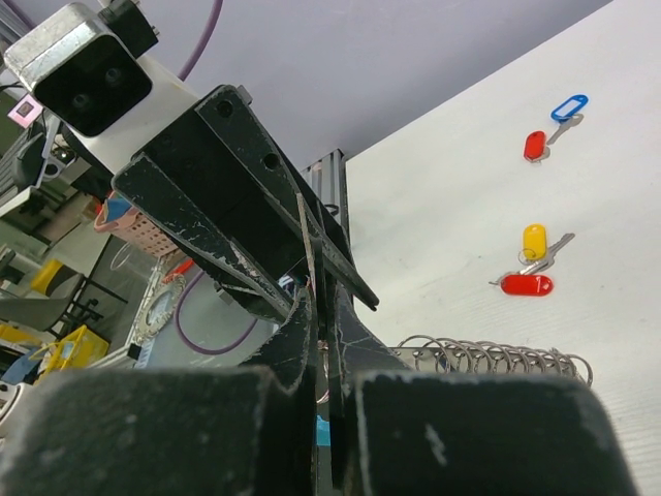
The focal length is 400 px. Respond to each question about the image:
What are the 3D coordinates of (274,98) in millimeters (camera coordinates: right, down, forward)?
(-105, -281, 751)

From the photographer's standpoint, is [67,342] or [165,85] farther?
[67,342]

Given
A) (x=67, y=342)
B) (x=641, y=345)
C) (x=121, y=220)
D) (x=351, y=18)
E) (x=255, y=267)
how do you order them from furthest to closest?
1. (x=67, y=342)
2. (x=121, y=220)
3. (x=351, y=18)
4. (x=641, y=345)
5. (x=255, y=267)

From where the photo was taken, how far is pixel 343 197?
711 mm

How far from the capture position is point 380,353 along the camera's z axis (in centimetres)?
8.6

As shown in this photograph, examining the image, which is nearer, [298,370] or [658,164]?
[298,370]

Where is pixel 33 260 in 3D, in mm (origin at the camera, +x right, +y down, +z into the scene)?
(-3447, 134, 4635)

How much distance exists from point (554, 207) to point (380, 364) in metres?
0.438

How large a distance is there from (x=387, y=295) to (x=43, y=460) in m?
0.498

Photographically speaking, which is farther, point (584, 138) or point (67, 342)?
point (67, 342)

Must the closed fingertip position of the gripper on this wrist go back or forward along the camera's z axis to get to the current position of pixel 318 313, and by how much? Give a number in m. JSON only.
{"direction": "back", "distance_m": 0.033}

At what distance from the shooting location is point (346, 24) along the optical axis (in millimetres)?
656

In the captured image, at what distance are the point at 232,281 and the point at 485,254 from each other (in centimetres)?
34.2

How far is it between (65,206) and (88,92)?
20.513 ft

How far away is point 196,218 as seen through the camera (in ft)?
0.603

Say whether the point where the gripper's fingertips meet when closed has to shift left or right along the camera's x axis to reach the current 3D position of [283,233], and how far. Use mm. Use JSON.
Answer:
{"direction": "left", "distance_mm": 24}

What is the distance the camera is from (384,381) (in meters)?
0.034

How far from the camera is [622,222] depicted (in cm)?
38.7

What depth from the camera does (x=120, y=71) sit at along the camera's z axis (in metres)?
0.177

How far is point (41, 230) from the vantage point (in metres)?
5.159

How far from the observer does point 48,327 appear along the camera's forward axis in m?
2.847

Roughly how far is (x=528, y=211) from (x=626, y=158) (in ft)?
0.353

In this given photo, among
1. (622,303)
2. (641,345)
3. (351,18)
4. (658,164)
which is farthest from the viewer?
(351,18)

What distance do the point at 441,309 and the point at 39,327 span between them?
328.8 centimetres

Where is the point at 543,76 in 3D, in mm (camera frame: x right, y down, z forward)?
(307, -248, 575)

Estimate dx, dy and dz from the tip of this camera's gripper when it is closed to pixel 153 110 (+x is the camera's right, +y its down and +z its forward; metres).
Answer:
(-0.085, -0.085, 0.047)

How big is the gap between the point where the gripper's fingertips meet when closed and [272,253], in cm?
8.2
